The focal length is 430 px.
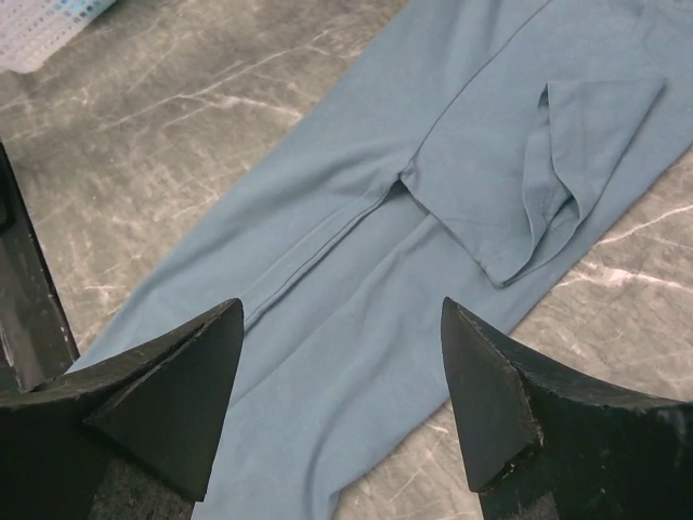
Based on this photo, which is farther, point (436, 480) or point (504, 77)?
point (504, 77)

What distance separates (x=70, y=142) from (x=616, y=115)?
0.550 meters

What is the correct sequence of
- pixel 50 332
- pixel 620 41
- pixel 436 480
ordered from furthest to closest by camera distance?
pixel 50 332
pixel 620 41
pixel 436 480

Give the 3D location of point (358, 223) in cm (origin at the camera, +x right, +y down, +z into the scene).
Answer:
(0.3, -2.9, 36.8)

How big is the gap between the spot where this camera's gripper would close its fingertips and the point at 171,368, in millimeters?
67

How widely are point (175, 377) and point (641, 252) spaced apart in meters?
0.329

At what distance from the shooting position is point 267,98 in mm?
420

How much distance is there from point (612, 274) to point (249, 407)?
303 mm

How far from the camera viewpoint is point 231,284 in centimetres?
38.6

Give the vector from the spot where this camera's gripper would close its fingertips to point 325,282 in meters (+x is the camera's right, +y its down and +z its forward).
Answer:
(-0.020, 0.002, 0.215)

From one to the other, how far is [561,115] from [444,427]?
0.845 feet

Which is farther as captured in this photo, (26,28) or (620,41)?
(26,28)

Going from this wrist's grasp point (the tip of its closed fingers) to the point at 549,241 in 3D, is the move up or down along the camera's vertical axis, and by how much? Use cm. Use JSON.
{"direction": "up", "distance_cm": 3.1}

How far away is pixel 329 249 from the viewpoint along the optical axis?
0.369m

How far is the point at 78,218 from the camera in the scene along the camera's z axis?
452 millimetres

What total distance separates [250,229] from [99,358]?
0.635ft

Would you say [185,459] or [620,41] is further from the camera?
[620,41]

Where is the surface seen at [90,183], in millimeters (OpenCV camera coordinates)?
(-287, -80, 458)

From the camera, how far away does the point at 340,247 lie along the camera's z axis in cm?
36.7

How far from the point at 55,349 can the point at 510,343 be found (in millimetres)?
468

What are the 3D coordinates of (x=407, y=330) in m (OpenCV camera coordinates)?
(0.042, 0.058, 0.338)

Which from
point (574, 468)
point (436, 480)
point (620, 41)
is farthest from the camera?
point (620, 41)

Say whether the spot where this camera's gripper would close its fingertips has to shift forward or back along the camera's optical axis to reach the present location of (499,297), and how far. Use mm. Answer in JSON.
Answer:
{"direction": "forward", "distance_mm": 176}

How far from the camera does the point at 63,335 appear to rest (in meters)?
0.422

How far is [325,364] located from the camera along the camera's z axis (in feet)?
1.144

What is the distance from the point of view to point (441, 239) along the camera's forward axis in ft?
1.137

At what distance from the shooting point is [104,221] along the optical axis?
0.441 m
